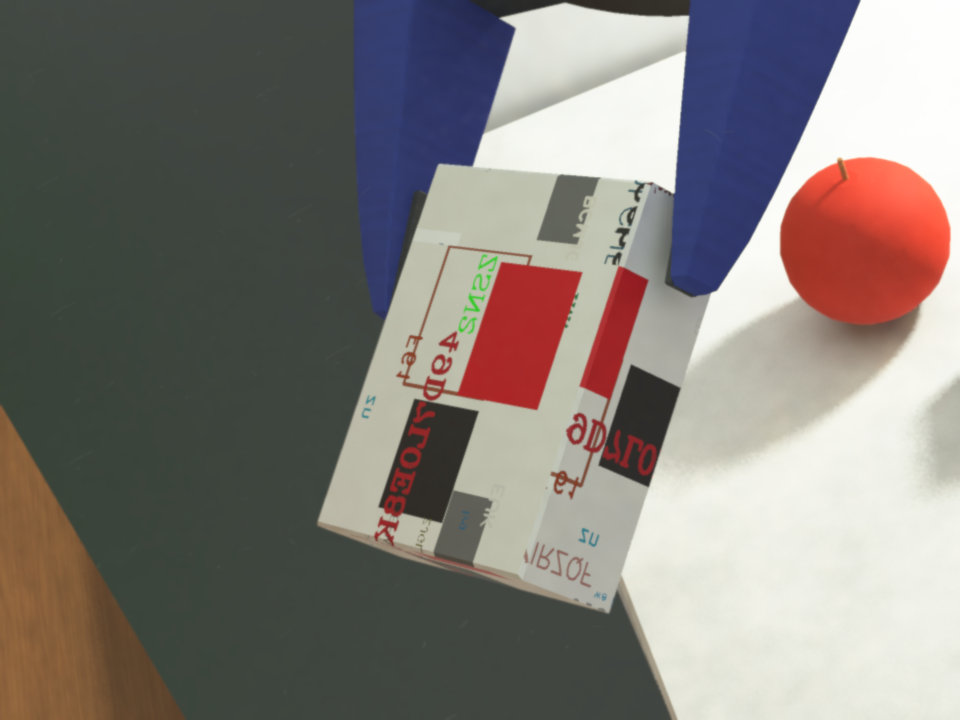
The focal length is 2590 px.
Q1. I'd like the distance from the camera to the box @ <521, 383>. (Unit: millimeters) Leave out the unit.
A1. 506

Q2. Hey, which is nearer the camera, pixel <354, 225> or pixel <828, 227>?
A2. pixel <828, 227>

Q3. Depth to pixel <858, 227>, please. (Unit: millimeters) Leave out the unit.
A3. 1021

